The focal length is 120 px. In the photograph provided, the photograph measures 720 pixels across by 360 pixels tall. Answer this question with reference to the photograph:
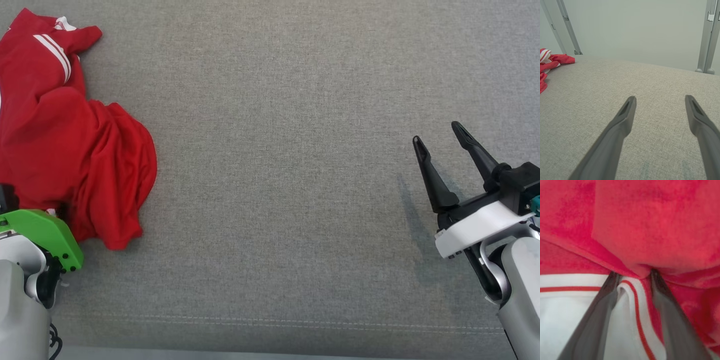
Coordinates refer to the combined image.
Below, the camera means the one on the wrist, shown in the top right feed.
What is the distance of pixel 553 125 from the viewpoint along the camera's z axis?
0.789 ft

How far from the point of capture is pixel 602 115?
0.232 metres

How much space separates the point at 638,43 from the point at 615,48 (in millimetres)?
174

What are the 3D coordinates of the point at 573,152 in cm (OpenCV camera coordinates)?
(-7.7, 8.7, 18.8)

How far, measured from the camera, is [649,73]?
344mm

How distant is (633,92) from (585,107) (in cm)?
9.6

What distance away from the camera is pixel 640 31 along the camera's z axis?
66.8cm

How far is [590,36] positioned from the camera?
895mm

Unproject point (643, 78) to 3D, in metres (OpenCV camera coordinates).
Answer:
(0.035, -0.031, 0.322)

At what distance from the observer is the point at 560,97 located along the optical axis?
306 millimetres

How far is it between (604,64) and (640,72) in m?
0.147

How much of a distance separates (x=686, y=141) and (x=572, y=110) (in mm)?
214

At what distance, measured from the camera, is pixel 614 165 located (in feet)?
0.222

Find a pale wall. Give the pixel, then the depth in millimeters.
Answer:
(636,27), 670 millimeters

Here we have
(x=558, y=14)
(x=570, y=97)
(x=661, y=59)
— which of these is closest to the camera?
(x=570, y=97)

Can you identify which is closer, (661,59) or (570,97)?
(570,97)

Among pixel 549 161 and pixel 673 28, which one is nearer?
pixel 549 161

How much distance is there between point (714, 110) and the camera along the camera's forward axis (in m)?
0.190
